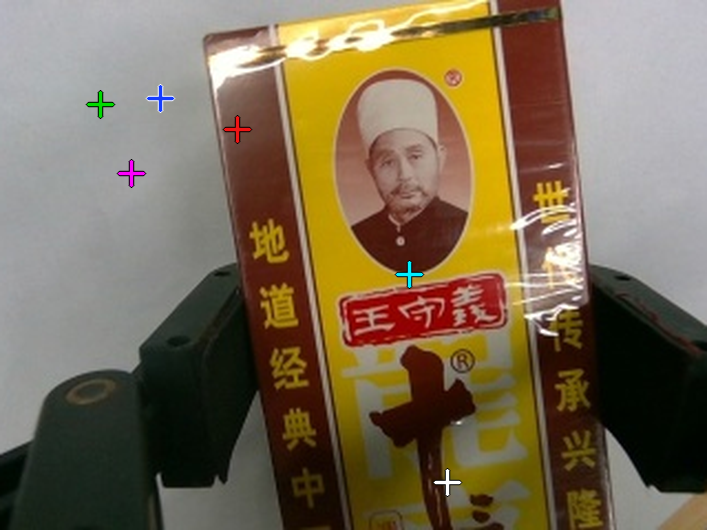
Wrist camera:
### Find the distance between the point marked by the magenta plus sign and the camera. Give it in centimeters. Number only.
10.7

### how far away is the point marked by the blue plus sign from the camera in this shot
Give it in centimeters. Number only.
10.5

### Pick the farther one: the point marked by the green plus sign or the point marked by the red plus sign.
point marked by the green plus sign

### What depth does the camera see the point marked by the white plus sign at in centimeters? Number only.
7.8

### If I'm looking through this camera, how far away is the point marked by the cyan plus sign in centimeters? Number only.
7.4

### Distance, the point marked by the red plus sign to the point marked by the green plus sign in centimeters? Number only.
5.3

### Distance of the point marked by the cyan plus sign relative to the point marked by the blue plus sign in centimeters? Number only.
7.0

